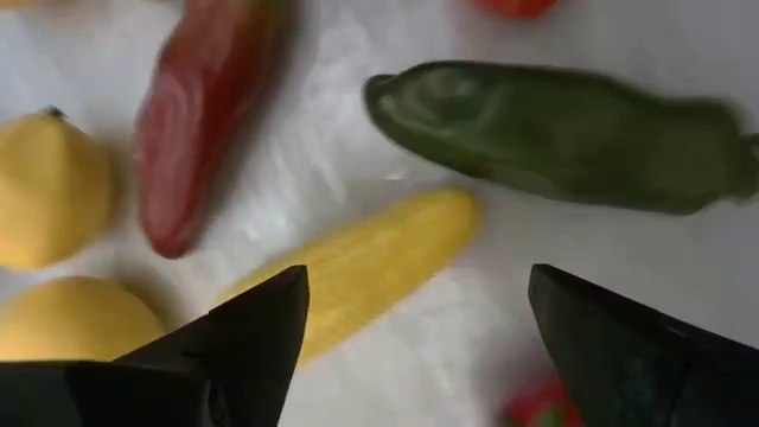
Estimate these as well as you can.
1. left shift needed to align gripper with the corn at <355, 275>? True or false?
true
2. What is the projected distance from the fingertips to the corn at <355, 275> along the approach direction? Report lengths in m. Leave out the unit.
0.023
